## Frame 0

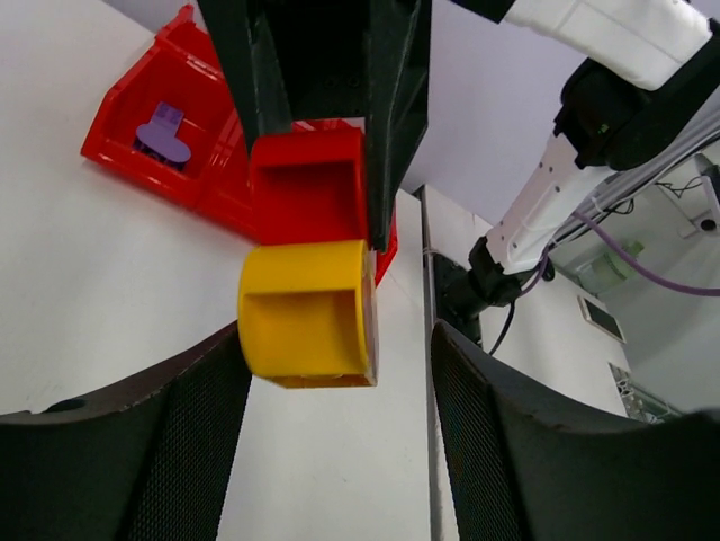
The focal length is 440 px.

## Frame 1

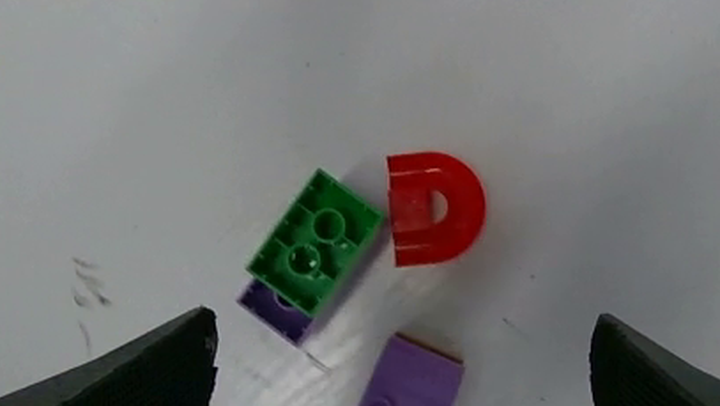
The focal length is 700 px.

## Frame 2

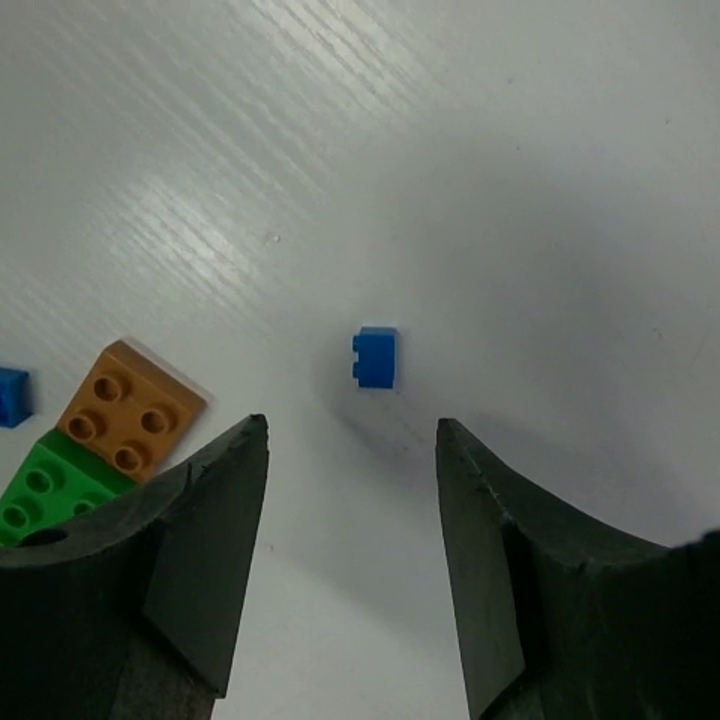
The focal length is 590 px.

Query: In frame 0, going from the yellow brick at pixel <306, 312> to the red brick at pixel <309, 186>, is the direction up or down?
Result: up
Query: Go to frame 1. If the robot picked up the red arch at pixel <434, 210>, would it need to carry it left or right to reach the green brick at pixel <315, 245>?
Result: left
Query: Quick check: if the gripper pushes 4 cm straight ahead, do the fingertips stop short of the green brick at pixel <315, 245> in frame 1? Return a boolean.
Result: true
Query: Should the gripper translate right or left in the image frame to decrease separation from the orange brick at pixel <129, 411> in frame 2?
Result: left
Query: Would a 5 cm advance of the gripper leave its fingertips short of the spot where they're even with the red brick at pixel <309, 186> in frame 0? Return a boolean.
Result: false
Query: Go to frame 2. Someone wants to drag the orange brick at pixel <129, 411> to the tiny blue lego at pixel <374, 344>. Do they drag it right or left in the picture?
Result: right
